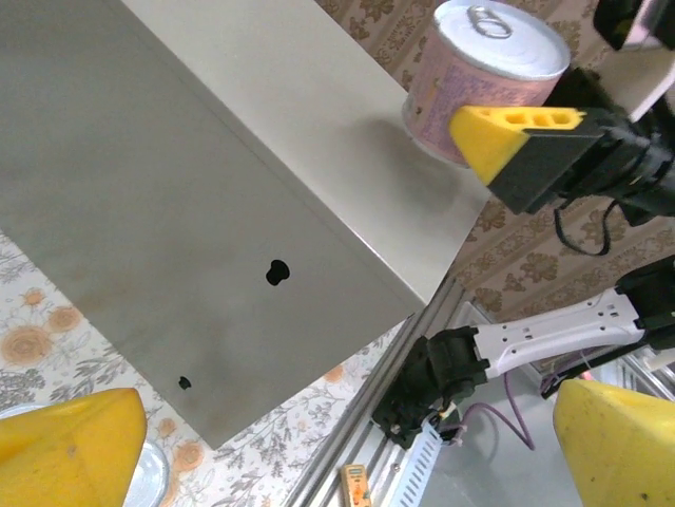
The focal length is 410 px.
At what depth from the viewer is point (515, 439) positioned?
0.722 metres

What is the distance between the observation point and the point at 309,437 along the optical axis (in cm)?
52.0

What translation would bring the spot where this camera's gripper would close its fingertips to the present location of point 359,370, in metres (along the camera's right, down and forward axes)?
(0.025, 0.141, 0.527)

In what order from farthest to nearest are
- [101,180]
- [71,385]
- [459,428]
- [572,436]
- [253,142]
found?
[459,428] > [71,385] > [101,180] > [253,142] > [572,436]

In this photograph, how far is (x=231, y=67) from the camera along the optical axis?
0.249 m

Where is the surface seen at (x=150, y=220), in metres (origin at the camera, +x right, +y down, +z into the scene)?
(-0.143, -0.025, 0.307)

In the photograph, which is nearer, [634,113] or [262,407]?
[634,113]

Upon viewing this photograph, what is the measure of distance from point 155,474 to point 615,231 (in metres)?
0.753

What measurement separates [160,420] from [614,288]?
1.842 feet

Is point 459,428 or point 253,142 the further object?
point 459,428

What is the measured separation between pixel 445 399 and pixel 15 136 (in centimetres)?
61.8

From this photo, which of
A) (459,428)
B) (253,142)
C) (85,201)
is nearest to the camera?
(253,142)

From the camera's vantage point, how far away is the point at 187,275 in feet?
1.039

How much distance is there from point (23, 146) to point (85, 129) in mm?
102

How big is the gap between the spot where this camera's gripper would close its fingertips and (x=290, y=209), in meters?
0.158

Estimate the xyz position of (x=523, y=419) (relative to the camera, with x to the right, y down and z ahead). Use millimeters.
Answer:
(341, 309, 761)

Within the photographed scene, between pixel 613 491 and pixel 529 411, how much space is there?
0.820m

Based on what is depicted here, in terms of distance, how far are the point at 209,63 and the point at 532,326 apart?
0.484 m

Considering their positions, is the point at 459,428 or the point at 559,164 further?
the point at 459,428

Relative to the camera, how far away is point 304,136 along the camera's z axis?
0.250 meters

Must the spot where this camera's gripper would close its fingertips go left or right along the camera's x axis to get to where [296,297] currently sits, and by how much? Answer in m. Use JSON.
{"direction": "left", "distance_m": 0.030}

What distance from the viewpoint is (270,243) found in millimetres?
257

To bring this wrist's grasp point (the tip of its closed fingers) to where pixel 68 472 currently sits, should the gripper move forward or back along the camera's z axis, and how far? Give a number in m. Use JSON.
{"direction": "back", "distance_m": 0.023}

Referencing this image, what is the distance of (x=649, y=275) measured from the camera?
0.498 metres

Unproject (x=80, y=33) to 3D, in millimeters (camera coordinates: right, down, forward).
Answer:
(-163, -138, 254)

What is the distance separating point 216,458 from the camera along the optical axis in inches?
17.62

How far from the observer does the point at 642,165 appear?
0.244 metres
